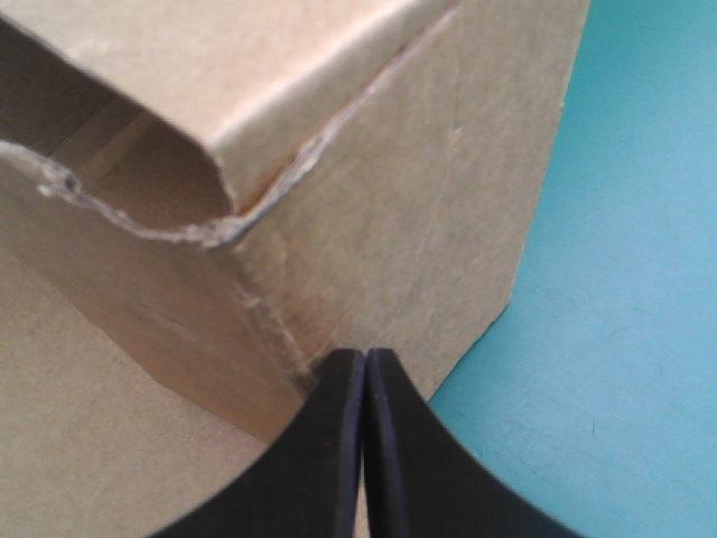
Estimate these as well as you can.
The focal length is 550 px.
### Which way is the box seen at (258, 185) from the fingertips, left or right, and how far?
Close to 1.5 cm left.

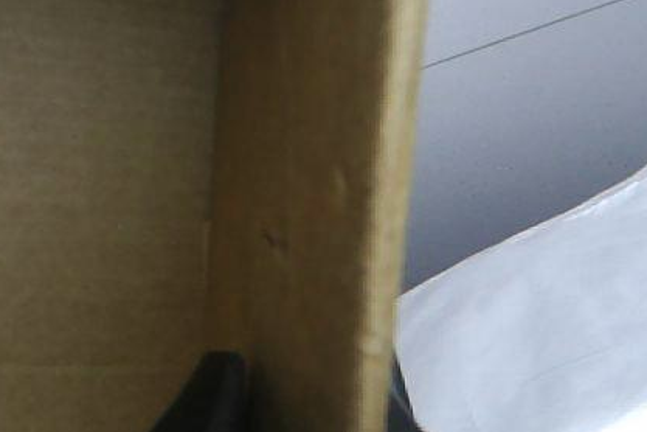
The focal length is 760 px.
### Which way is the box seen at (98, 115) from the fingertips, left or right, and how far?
Close to 3.9 cm left.

